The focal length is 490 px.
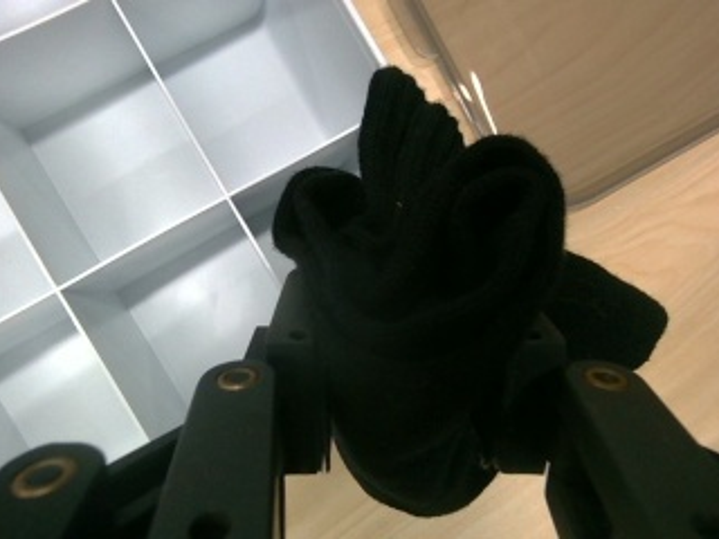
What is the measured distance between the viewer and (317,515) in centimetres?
21.6

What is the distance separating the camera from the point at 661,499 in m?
0.050

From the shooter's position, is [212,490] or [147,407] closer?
[212,490]

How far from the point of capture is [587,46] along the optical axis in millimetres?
248

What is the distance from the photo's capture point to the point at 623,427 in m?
0.061

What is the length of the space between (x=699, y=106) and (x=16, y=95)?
317 millimetres

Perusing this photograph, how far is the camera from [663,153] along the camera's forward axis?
25.3 centimetres

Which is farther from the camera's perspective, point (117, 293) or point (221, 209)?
point (117, 293)

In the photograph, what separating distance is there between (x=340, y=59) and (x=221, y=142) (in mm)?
65

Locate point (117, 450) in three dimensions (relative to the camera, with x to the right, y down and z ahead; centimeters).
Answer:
(-10.2, 7.6, 20.2)

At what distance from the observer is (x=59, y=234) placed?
179mm

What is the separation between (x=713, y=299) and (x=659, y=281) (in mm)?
33

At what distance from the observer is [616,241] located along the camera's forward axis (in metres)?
0.247

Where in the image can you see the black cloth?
(434, 315)

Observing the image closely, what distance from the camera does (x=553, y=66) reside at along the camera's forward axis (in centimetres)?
24.4

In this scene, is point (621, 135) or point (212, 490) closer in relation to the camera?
point (212, 490)

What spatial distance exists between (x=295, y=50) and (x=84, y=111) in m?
0.095

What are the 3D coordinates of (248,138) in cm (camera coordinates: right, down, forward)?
(-5.0, -5.9, 21.8)
